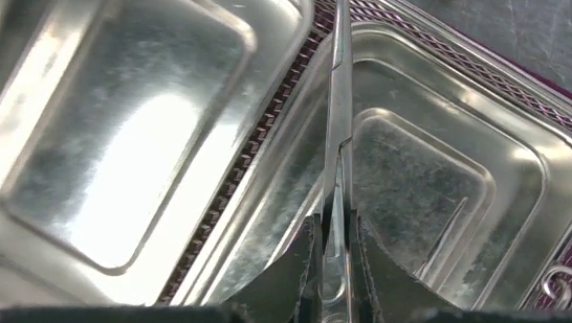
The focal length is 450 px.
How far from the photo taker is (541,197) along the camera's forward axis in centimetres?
24.9

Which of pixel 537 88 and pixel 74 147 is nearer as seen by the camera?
pixel 537 88

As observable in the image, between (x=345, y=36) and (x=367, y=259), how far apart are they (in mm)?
77

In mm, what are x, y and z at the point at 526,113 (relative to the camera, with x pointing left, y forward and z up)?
(-121, 215, 24)

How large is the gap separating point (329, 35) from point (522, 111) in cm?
10.4

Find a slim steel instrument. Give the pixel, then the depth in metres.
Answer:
(338,110), 0.146 metres

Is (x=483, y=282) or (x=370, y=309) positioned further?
(x=483, y=282)

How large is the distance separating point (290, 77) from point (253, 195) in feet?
0.271

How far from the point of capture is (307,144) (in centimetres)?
27.4

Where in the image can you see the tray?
(110, 110)

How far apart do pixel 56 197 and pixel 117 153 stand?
4.7cm

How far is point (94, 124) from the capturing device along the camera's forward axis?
28.8cm

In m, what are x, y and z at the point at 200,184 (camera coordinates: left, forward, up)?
(0.050, 0.279, -0.014)

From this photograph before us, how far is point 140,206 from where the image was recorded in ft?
0.935

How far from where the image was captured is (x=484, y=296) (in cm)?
25.5

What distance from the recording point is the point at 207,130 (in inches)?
10.97

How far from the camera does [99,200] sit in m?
0.288

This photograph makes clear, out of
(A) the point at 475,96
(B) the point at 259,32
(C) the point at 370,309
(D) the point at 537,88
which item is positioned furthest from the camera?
(B) the point at 259,32

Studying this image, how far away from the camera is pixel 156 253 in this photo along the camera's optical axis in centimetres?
28.4
